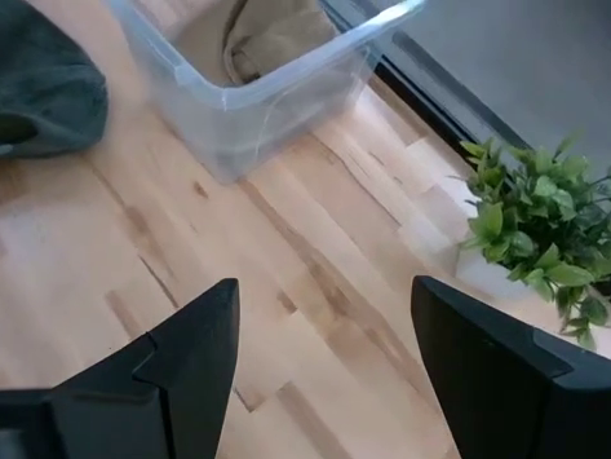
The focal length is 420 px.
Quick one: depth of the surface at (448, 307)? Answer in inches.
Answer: around 3.4 inches
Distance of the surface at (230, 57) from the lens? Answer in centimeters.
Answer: around 45.2 centimeters
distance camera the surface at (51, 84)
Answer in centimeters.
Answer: around 41.9 centimeters
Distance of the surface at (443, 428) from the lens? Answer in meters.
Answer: around 0.363 meters
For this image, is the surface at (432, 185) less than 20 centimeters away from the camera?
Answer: nope
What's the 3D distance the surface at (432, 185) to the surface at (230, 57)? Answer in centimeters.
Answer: around 26.3 centimeters
